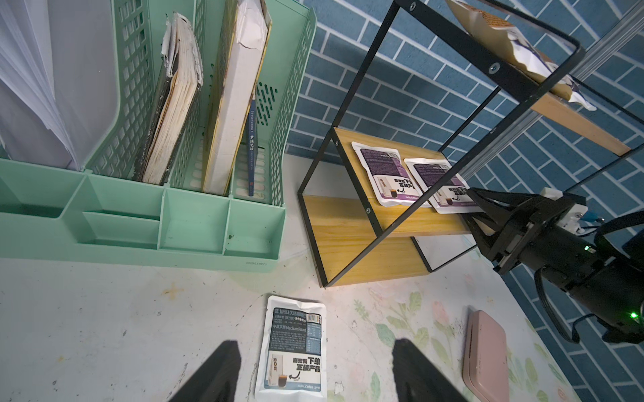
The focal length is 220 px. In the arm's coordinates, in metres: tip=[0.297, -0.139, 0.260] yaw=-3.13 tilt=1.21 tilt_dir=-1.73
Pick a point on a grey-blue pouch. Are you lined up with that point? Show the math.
Grey-blue pouch: at (295, 327)
Where the gripper would land if lowered straight down: (230, 393)
Gap right in the picture ≈ 0.076 m
Gap up in the picture ≈ 0.075 m
Picture right, in the arm's axes = (cos(yaw), sin(yaw)) = (cos(-3.13), sin(-3.13)) = (-1.000, -0.012)
Picture up, in the arm's axes = (-sin(yaw), cos(yaw)) = (0.012, -1.000)
Move = gap right × picture right + gap up × picture up = 0.076 × (-1.000, -0.012) + 0.075 × (0.012, -1.000) = (-0.075, -0.076) m
Goal = tip + move = (0.297, -0.139) + (-0.075, -0.076) = (0.222, -0.215) m
Length of the move = √((-0.075)² + (-0.076)²) = 0.107 m
Lined up (within 0.02 m)? 0.107 ≥ 0.02, so no
